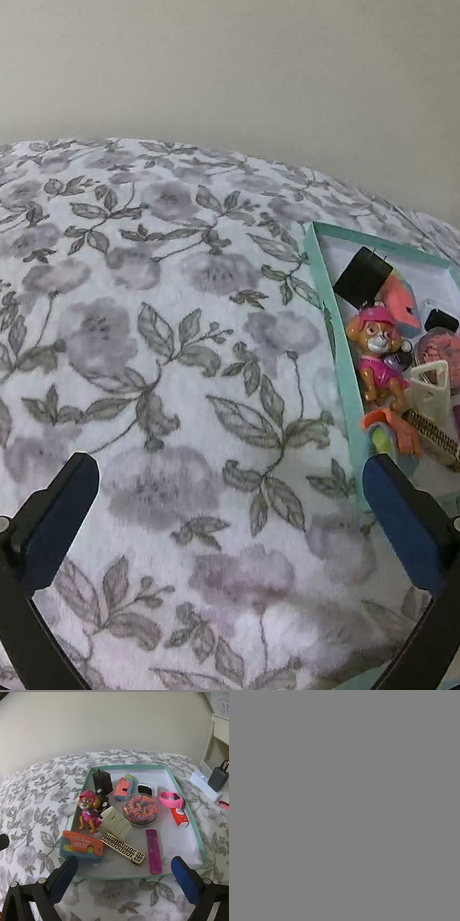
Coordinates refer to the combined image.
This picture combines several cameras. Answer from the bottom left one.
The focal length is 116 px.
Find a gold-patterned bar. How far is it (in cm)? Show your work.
Position in the image: (124, 849)
Edges: (102, 837), (143, 861)
Size in pixels = √((143 − 102)² + (861 − 837)²) = 48 px
Real size ≈ 7.8 cm
Distance from the camera = focal length × real size ÷ size in pixels = 116 × 7.8 ÷ 48 = 18.8 cm
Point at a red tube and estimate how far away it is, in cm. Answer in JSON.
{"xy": [181, 817], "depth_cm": 21.1}
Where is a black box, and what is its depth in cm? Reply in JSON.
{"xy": [102, 780], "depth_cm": 24.3}
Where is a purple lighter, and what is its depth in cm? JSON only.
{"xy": [153, 852], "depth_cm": 18.5}
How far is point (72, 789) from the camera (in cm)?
30.3
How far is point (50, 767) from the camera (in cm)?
41.3
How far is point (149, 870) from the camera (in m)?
0.177
